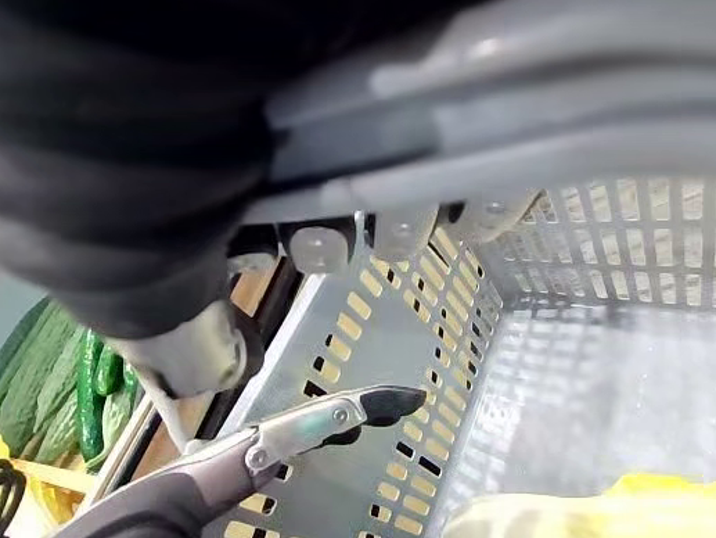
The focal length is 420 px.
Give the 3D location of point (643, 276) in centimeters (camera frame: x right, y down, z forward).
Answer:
(18.5, 0.5, 29.4)

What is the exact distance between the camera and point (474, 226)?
10.4 cm

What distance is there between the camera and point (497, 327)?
35.8cm

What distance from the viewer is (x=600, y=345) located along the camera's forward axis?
0.316 m

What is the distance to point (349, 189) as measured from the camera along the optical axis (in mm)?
72

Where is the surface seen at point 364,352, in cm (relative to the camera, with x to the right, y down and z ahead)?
(0.4, 4.8, 24.3)

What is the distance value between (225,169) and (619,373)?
1.064 feet

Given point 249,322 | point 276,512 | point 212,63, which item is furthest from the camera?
point 276,512

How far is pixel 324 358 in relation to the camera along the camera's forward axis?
0.719ft

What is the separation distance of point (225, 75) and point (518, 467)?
1.053ft

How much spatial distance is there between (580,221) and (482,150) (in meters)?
0.238

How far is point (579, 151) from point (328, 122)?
0.037 metres

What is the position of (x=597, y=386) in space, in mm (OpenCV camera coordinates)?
(163, 80, 306)

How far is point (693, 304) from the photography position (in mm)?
298

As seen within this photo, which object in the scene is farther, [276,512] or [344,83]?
[276,512]

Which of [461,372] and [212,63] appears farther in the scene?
[461,372]

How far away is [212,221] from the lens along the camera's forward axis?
0.064m

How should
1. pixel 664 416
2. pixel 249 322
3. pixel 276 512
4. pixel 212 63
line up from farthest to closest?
pixel 664 416 > pixel 276 512 > pixel 249 322 > pixel 212 63

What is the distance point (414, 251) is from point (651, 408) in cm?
26.2

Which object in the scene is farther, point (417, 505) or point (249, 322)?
point (417, 505)

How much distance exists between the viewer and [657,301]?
30.7cm

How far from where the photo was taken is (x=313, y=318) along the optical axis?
0.213 m
